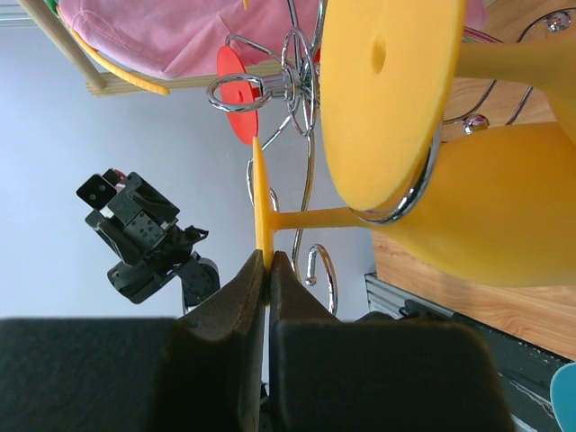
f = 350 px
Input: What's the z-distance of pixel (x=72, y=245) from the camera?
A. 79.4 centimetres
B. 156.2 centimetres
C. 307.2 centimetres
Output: A. 79.4 centimetres
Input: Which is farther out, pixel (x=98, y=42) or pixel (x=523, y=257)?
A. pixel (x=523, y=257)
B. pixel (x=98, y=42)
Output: B. pixel (x=98, y=42)
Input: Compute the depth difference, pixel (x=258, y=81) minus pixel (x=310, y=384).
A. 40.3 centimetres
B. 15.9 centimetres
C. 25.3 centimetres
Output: B. 15.9 centimetres
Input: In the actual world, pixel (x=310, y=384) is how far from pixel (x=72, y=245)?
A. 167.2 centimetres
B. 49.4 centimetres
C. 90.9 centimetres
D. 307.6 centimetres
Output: C. 90.9 centimetres
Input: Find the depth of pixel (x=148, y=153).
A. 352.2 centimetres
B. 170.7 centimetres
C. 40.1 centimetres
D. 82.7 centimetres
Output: D. 82.7 centimetres
